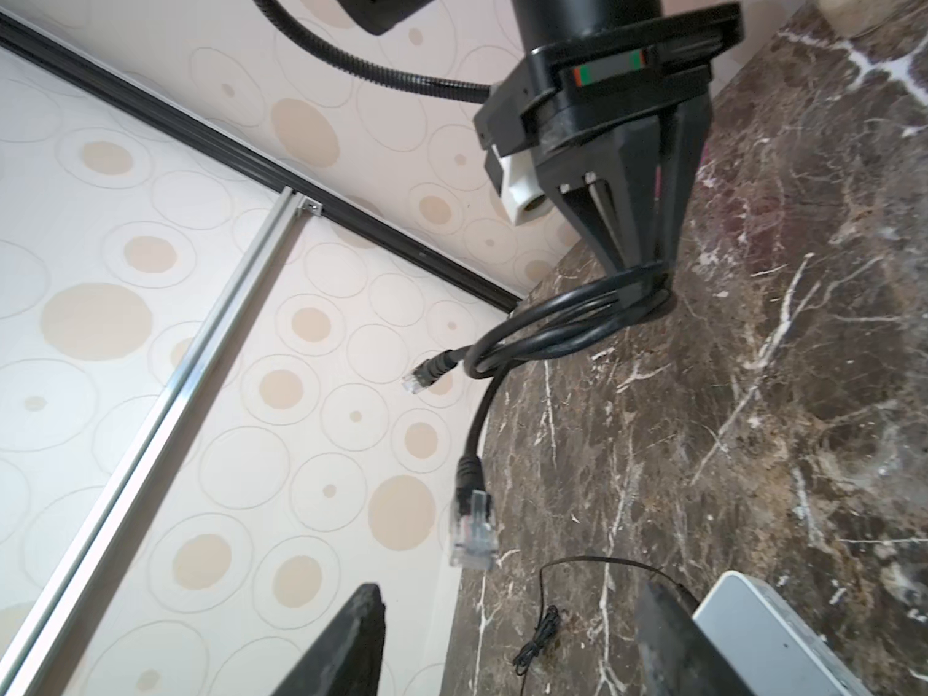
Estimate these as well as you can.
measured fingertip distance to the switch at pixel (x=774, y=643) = 189 mm.
